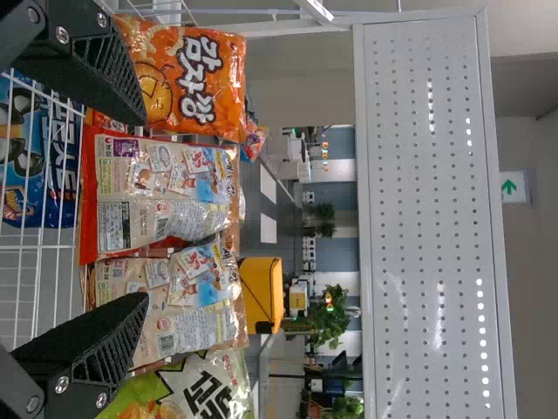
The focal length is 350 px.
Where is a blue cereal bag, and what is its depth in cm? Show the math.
Position in the image: (28, 150)
Edges: (40, 95), (40, 225)
Apparent span = 225 − 95 = 130 px
Real span ≈ 17.0 cm
Distance from the camera = focal length × real span ÷ apparent span = 350 × 17.0 ÷ 130 = 45.8 cm
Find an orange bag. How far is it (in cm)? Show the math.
Position in the image: (188, 67)
Edges: (171, 131), (187, 27)
Apparent span = √((187 − 171)² + (131 − 27)²) = 105 px
Real span ≈ 14.3 cm
Distance from the camera = focal length × real span ÷ apparent span = 350 × 14.3 ÷ 105 = 47.7 cm
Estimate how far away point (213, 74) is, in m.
0.48
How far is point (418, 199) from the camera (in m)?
0.48
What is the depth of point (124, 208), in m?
0.42
